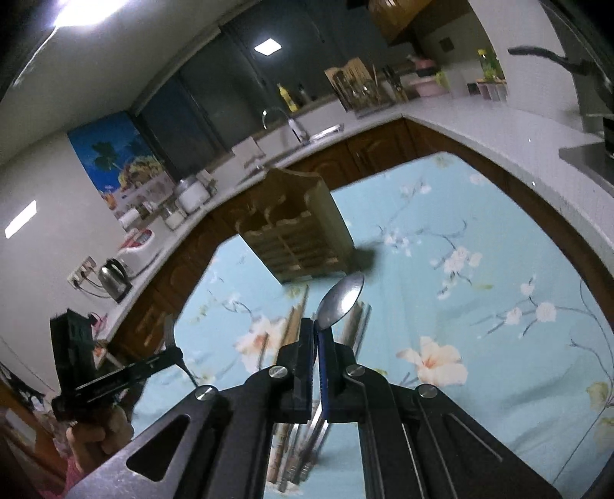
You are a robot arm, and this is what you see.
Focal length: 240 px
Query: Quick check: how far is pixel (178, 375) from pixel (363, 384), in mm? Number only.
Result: 440
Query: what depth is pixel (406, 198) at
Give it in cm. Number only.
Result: 43.3
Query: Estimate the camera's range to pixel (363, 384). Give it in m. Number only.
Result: 0.072
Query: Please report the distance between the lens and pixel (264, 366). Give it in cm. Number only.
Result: 29.8
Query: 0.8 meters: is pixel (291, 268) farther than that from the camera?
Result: no
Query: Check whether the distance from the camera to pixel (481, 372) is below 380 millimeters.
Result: yes
